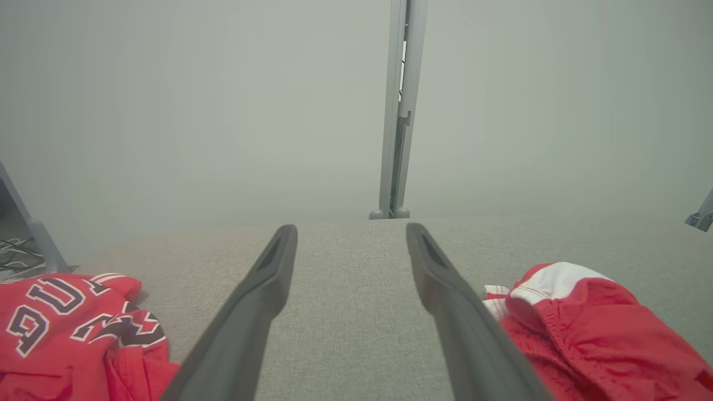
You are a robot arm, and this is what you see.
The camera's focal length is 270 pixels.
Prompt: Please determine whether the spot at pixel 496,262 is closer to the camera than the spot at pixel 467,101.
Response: yes

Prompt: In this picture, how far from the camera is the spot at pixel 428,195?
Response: 30.2 inches

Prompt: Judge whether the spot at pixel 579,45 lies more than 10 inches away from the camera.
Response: yes

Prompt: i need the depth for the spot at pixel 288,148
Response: 26.2 inches

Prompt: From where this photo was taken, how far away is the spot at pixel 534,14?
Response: 22.2 inches

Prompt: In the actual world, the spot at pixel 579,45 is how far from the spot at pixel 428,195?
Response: 18.9 inches

